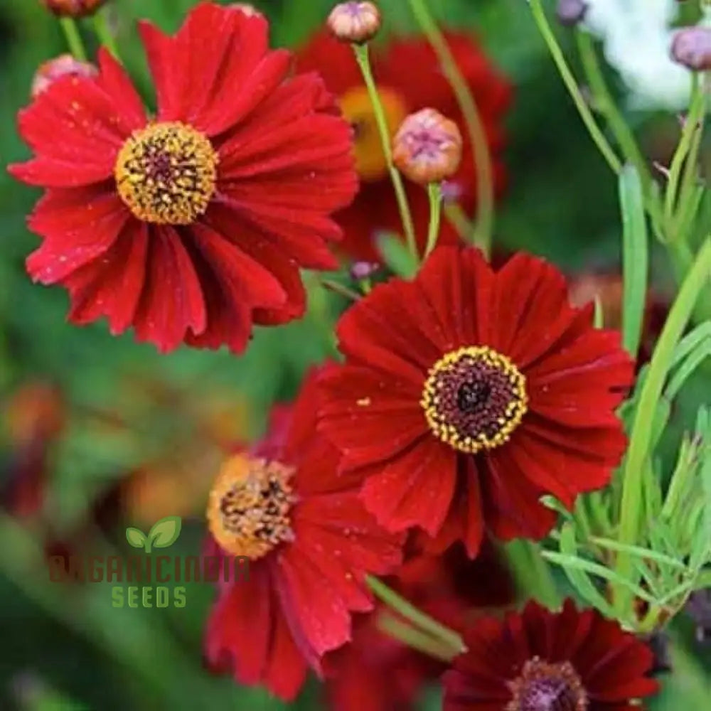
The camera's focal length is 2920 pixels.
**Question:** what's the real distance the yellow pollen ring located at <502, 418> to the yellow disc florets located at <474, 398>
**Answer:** 0.5 cm

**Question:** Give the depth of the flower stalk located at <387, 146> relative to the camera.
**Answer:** 29.7 cm

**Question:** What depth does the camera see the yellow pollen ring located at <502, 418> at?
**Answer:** 29.5 cm

